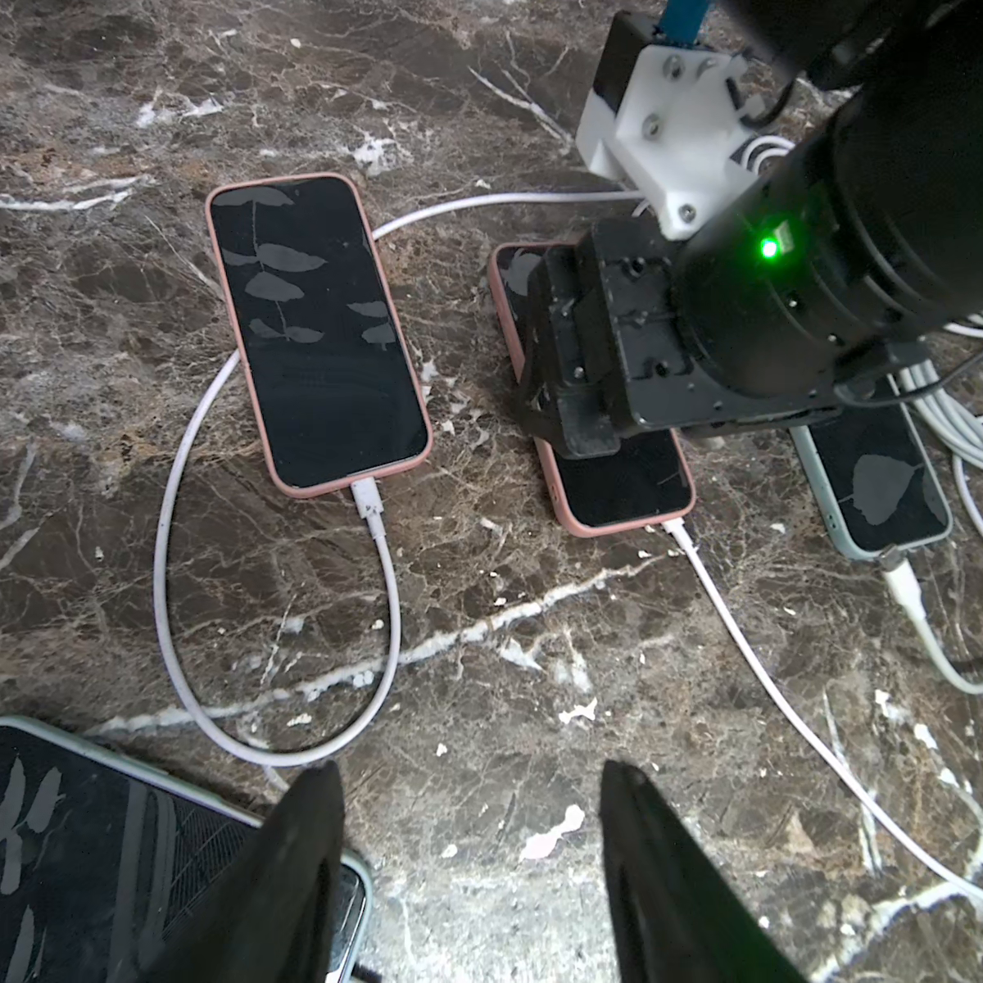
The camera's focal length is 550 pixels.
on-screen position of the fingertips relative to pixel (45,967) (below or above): Above.
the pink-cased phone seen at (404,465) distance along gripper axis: 0.164 m.
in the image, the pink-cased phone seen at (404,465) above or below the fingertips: Above.
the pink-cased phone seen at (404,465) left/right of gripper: Left.
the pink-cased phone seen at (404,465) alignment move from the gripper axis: Left: 0.029 m, down: 0.021 m.
